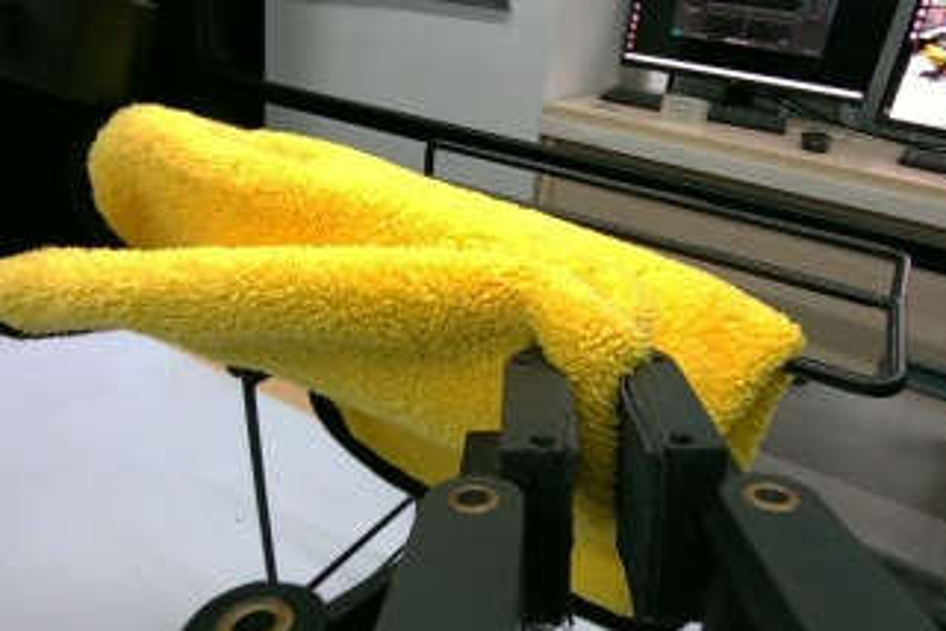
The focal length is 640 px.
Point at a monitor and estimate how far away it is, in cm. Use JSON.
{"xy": [779, 48], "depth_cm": 150.7}
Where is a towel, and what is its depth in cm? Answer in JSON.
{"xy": [334, 272], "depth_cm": 10.4}
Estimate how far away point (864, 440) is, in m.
1.73
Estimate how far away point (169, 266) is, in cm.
10.1
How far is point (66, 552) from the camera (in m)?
0.38
